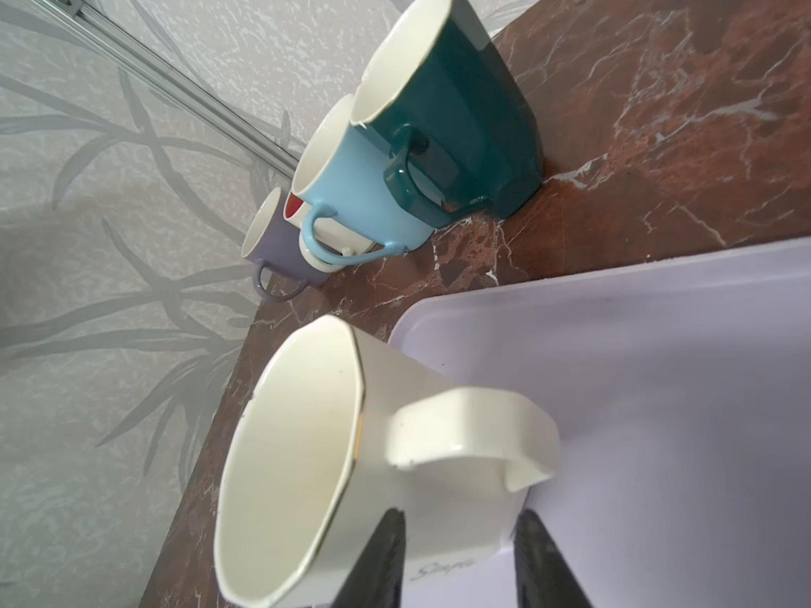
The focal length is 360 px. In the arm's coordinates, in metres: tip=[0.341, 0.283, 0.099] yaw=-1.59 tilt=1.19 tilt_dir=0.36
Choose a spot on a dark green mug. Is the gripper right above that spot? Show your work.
Dark green mug: at (437, 98)
Where the gripper would land: (590, 540)
Error right in the image ≈ 0.005 m, after correcting for the viewing angle (in raw pixels, the point is left of the landing spot)
Error up in the image ≈ 0.172 m
Image right, in the arm's axes = (cos(yaw), sin(yaw)) = (cos(-1.59), sin(-1.59)) = (-0.019, -1.000)
Image up, in the arm's axes = (-sin(yaw), cos(yaw)) = (1.000, -0.019)
Move = error right · image right + error up · image up = 0.005 · (-0.019, -1.000) + 0.172 · (1.000, -0.019) = (0.172, -0.008) m
Goal = tip + move = (0.341, 0.283) + (0.172, -0.008) = (0.513, 0.275) m
Length of the move = √(0.172² + (-0.008)²) = 0.172 m
Lined up (within 0.02 m)? 0.172 ≥ 0.02, so no
